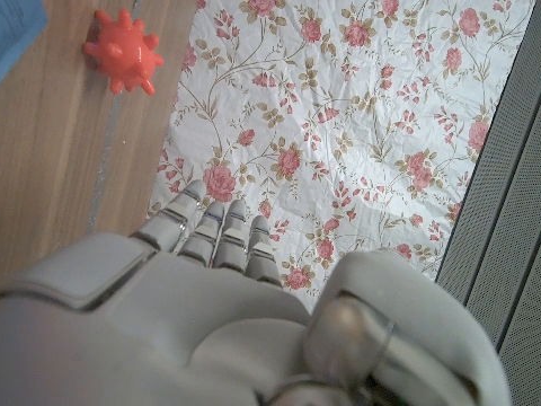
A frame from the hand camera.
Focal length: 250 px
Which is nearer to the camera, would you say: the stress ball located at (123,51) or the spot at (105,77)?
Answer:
The stress ball located at (123,51), I think.
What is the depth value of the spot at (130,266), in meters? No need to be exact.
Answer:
Its depth is about 0.07 meters.
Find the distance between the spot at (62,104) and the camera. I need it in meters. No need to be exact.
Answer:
The camera is 0.20 meters from the spot at (62,104).
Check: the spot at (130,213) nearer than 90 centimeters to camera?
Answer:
yes
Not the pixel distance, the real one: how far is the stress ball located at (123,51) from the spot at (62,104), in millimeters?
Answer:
About 67 millimeters apart.
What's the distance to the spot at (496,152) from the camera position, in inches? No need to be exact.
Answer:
The spot at (496,152) sits about 51 inches away.
